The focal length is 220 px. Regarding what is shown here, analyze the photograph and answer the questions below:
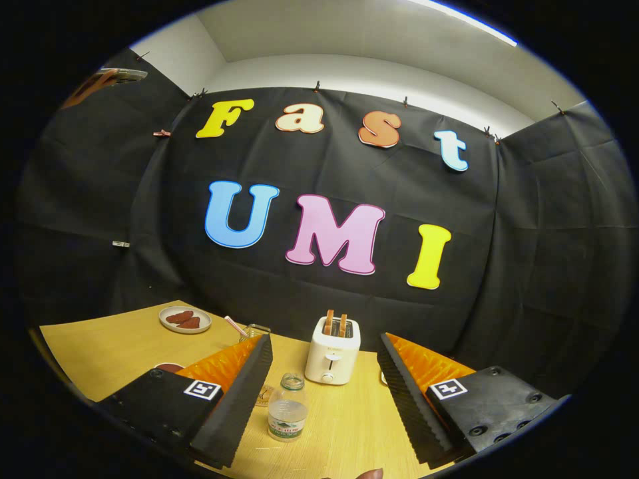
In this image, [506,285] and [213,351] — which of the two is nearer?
[213,351]

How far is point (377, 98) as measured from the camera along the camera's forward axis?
0.902 m

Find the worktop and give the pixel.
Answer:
(116,346)

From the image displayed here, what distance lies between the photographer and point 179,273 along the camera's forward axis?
88.0 cm

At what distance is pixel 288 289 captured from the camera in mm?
802

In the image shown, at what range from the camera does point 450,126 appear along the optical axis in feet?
2.817

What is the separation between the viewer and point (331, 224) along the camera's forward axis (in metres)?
0.819

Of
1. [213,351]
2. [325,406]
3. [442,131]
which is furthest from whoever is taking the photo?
[442,131]

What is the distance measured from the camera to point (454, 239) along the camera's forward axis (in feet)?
2.586

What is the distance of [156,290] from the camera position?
0.872m

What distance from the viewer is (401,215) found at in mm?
813

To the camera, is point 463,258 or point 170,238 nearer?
point 463,258

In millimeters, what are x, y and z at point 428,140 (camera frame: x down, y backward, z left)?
(-553, -853, -517)

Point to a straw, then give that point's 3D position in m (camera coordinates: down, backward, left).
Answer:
(233, 324), at (0.263, -0.519, 0.235)

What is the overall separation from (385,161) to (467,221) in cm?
47.0

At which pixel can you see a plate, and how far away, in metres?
(185,319), 0.636 metres

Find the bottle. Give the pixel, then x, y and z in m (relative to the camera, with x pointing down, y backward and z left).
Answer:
(287, 410), at (0.300, -0.232, 0.053)

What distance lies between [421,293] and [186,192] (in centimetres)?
116.8

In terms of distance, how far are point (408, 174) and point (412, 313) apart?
660mm

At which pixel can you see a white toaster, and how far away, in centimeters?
(332, 350), 43.5 centimeters

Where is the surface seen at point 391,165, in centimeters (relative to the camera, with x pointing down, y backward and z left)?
(-36.5, -84.5, -30.0)

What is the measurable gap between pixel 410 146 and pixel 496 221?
577mm
